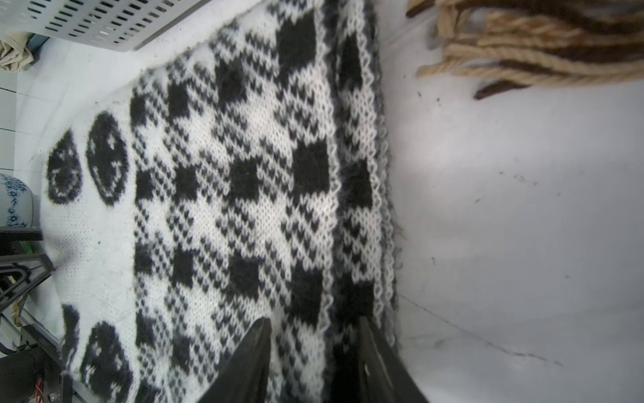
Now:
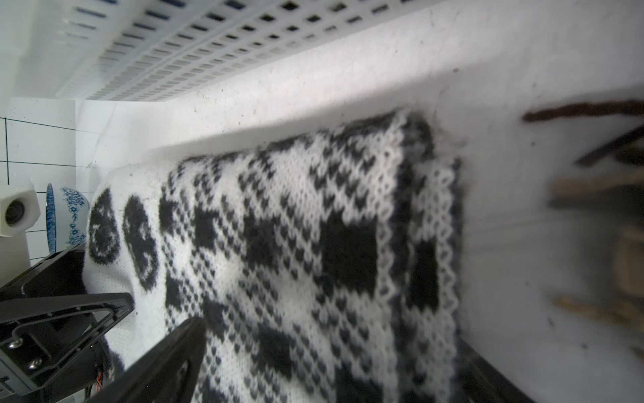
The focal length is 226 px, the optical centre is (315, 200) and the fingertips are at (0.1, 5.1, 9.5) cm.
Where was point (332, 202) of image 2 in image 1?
[283, 16]
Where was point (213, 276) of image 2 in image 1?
[187, 141]
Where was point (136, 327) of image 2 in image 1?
[98, 255]
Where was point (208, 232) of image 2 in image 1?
[182, 101]
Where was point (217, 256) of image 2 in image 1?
[190, 118]
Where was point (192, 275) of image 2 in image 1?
[165, 154]
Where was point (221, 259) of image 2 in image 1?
[194, 119]
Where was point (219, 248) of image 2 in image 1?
[193, 109]
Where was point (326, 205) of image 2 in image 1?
[279, 19]
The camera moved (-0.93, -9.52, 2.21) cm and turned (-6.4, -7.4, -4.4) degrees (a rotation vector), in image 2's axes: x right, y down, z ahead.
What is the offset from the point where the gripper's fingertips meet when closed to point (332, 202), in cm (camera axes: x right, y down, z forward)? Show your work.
Same point in image 1: (283, 16)
Lens distortion: small, but non-square pixels can throw off triangulation
Depth ≈ 7.7 cm
Right of the camera = (x - centre x) × depth / focal length = (332 - 315) × 7.7 / 226 = 0.6 cm
Down from the camera = (y - centre y) × depth / focal length = (202 - 200) × 7.7 / 226 = 0.1 cm
From the fingertips = (right, down, depth) - fingertips = (0.6, 0.1, 7.7) - (0.1, 5.1, 9.5) = (0.5, -5.0, -1.8) cm
If I closed now, would that point be between the fingertips? no
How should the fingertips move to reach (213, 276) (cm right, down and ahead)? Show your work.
Same point in image 1: (187, 141)
Lens distortion: small
With the camera's turn undone = (187, 141) rotated by (6.4, 7.4, 4.4) degrees = (225, 109)
Shift in y = 109 - 276 = -167 px
Pixels from centre = 109 - 200 = -91 px
Depth = (focal length × move down - pixels from centre × move ahead) / shift = (226 × (-9.52) - (-91) × 2.21) / (-167) = (-2151.52 - (-201.11)) / (-167) = -1950.41 / (-167) = 11.7 cm
Right of the camera ≈ -5.3 cm
Down from the camera ≈ 3.6 cm
From the fingertips = (right, down, depth) - fingertips = (-5.3, 3.6, 11.7) - (0.1, 5.1, 9.5) = (-5.4, -1.5, 2.2) cm
If I closed now, would that point be between the fingertips? no
